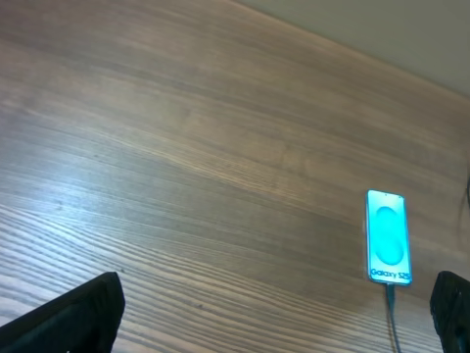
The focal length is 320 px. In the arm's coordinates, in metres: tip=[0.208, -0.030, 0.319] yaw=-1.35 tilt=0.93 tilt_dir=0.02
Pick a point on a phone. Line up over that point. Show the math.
Phone: at (389, 269)
Where the gripper would land: (205, 319)
Gap right in the image ≈ 0.261 m
Gap up in the image ≈ 0.073 m
Image right, in the arm's axes = (cos(yaw), sin(yaw)) = (cos(-1.35), sin(-1.35)) = (0.219, -0.976)
Image up, in the arm's axes = (-sin(yaw), cos(yaw)) = (0.976, 0.219)
Move = gap right · image right + gap up · image up = 0.261 · (0.219, -0.976) + 0.073 · (0.976, 0.219) = (0.128, -0.239) m
Goal = tip + move = (0.208, -0.030) + (0.128, -0.239) = (0.336, -0.269) m
Length of the move = √(0.128² + (-0.239)²) = 0.271 m
Lined up before moving (within 0.02 m)? 0.271 ≥ 0.02, so no
